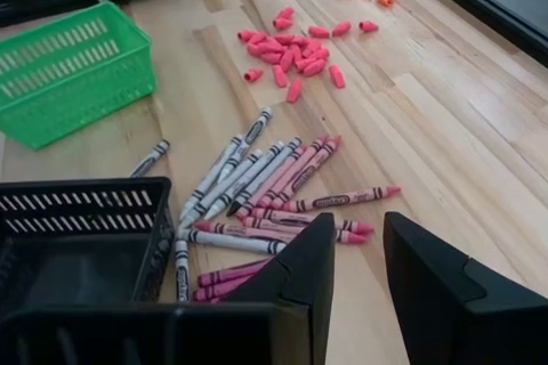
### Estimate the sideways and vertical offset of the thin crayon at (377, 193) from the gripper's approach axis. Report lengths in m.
right by 0.027 m, then down by 0.069 m

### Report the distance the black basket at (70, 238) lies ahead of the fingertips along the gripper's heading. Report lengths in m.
0.143 m

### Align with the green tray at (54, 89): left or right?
left

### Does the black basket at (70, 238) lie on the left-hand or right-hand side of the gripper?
left

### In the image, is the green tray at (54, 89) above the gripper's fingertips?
yes

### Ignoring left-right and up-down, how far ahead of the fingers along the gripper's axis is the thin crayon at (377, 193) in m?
0.169 m

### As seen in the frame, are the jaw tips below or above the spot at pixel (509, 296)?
above

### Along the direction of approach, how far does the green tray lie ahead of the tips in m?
0.216 m

